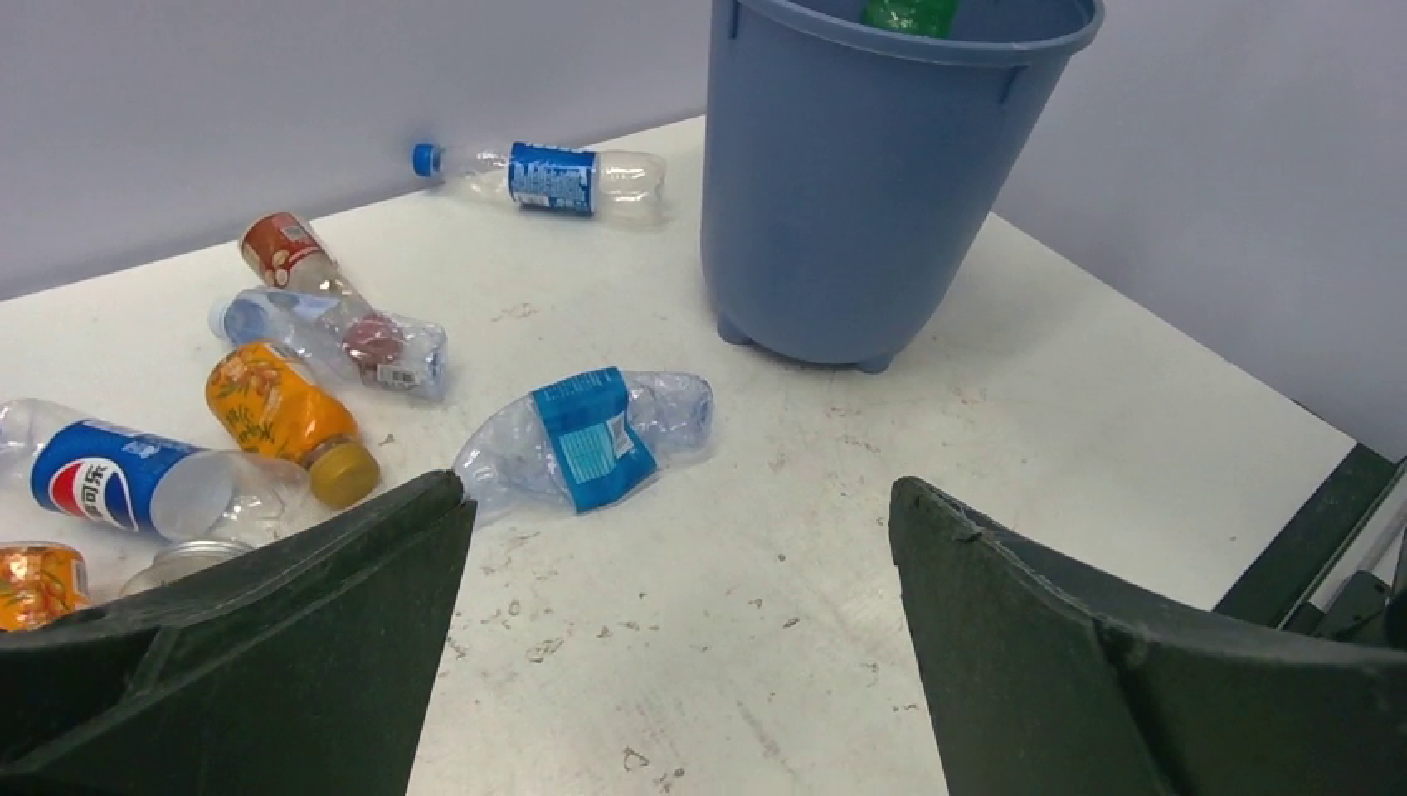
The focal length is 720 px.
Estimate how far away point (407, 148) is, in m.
0.671
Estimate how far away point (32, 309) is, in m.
0.540
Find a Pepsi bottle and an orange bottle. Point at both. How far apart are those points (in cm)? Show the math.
Pepsi bottle: at (105, 473), depth ≈ 39.3 cm
Orange bottle: at (286, 422), depth ≈ 44.2 cm
Gap in the image plane ≈ 7.8 cm
Depth gap = 44.2 − 39.3 = 4.9 cm
Straight-line distance = √(gap in the image plane² + depth gap²) = √(7.8² + 4.9²) = 9.2 cm
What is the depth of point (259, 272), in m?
0.537
